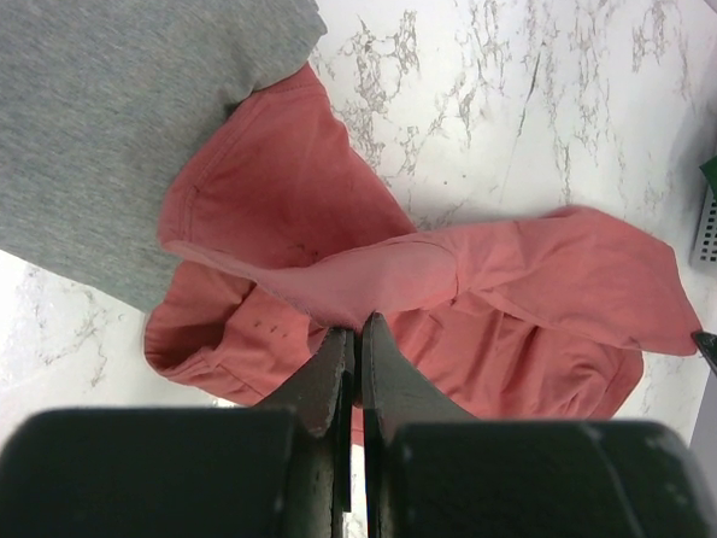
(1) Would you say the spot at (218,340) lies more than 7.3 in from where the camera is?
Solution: yes
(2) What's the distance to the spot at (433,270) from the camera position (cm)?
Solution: 34.2 cm
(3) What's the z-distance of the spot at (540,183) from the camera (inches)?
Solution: 19.4 in
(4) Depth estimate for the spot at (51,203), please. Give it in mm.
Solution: 246 mm
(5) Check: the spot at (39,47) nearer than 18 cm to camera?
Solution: no
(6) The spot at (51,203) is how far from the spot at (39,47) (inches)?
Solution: 3.1 in
